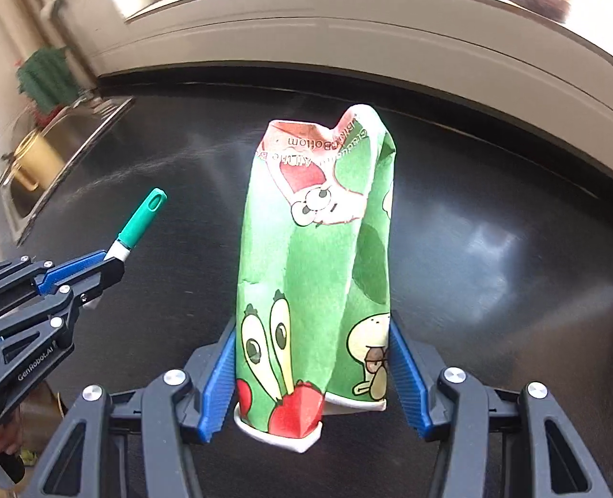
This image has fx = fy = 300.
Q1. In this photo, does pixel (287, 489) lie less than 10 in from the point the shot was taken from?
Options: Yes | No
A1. Yes

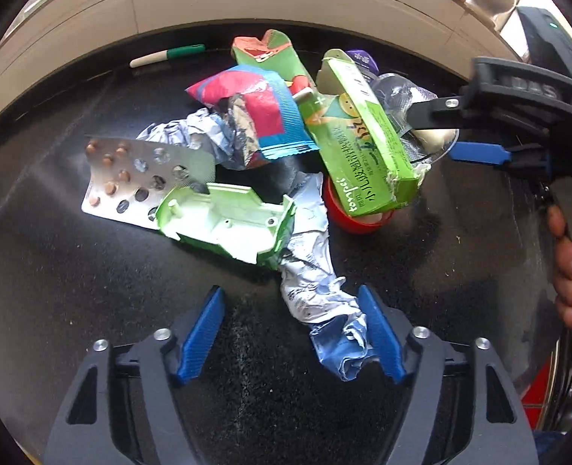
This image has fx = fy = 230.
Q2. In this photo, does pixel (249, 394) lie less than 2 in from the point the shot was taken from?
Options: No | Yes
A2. No

